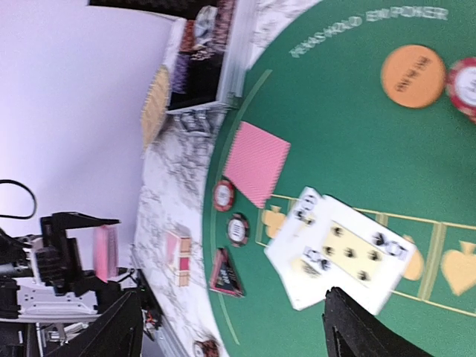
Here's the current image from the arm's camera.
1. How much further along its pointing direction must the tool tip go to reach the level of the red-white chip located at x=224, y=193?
0.224 m from the fingertips.
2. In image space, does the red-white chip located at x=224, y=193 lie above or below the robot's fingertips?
In the frame, the red-white chip located at x=224, y=193 is above the robot's fingertips.
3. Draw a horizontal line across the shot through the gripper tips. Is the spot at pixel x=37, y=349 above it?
No.
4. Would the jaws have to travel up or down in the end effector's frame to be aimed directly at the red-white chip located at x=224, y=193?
You'd move down.
